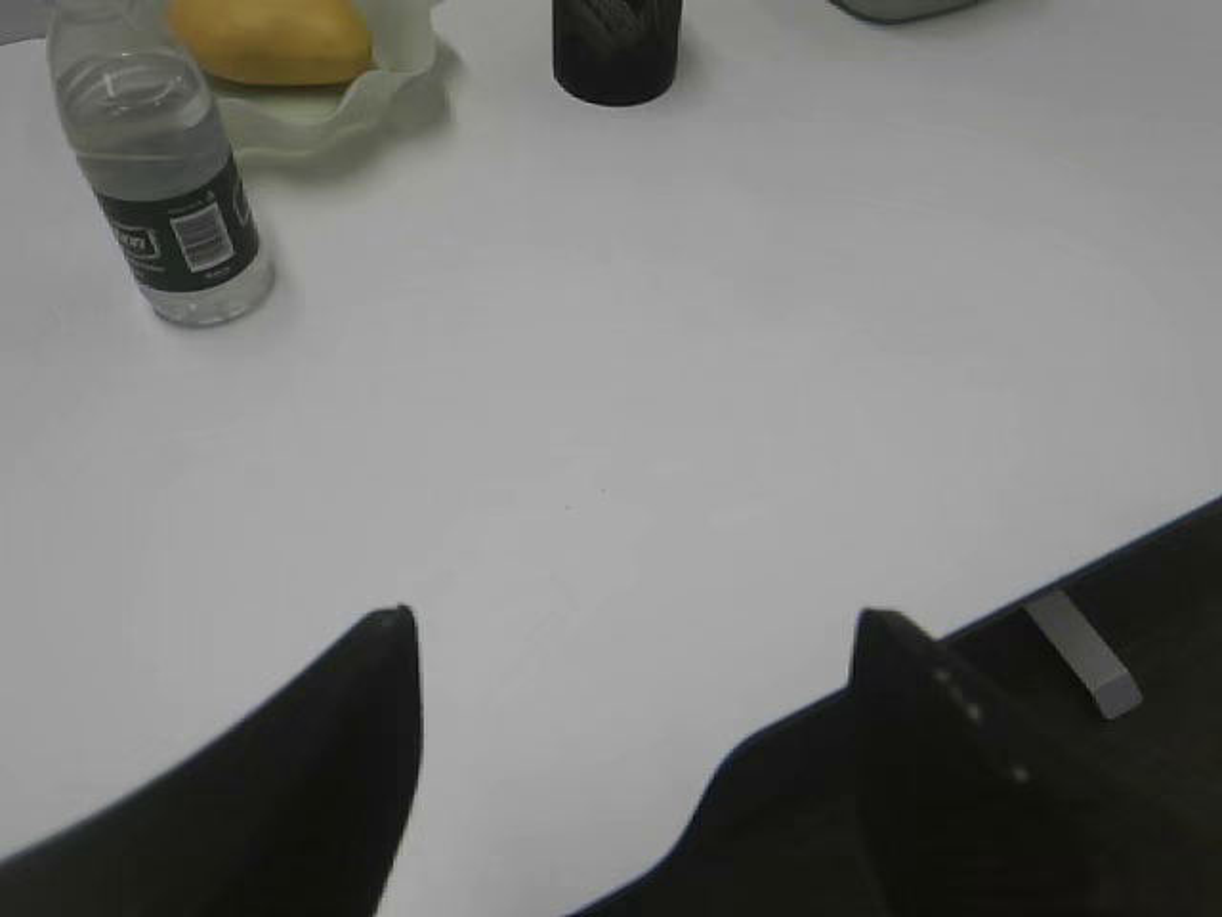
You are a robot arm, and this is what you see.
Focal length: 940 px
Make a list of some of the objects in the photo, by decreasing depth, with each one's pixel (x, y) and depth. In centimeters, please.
1. gray object: [1114, 688]; 106.4 cm
2. black cylindrical container: [606, 52]; 55.1 cm
3. clear plastic water bottle: [140, 119]; 37.5 cm

